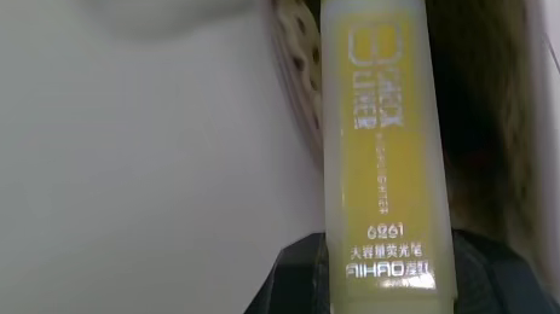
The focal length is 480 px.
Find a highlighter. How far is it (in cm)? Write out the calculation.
Location: (379, 147)
Edges: (324, 127), (437, 119)
Apparent span = √((437 - 324)² + (127 - 119)²) = 113 px
True span ≈ 2.3 cm
Distance from the camera = focal length · true span / apparent span = 480 · 2.3 / 113 = 9.8 cm
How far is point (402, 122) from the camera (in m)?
0.097
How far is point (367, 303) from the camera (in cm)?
8.7
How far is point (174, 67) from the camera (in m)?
0.155
